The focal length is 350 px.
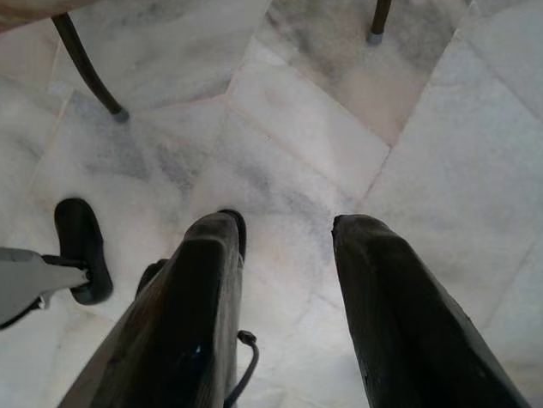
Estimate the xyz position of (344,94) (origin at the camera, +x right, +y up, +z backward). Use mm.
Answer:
(131, 197, -622)

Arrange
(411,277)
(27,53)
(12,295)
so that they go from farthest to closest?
(27,53) → (12,295) → (411,277)

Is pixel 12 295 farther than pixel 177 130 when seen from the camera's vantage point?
No

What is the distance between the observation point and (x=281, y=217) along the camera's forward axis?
2.099 feet

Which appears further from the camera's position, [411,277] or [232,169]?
[232,169]

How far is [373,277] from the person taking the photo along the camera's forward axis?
0.067 m

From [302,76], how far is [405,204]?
30.0 cm

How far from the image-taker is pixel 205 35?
0.614 meters

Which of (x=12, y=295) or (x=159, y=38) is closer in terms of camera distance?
(x=12, y=295)

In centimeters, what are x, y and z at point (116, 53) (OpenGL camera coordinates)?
(-27.7, 26.7, -61.2)

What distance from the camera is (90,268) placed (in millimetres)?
614

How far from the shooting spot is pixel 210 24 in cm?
61.2

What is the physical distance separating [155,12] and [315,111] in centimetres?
33.2

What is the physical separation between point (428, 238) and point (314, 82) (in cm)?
35.8

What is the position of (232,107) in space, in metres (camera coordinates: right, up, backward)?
(-0.070, 0.173, -0.627)

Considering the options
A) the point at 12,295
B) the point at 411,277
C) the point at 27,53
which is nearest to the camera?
the point at 411,277

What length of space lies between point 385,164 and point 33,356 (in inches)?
29.82

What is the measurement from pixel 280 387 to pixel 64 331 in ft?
1.398

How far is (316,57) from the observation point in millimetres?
619

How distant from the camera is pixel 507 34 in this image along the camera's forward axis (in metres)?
0.624

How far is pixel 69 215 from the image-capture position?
616 millimetres

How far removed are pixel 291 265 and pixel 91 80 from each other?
44.9 cm

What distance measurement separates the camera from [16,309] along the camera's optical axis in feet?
1.365
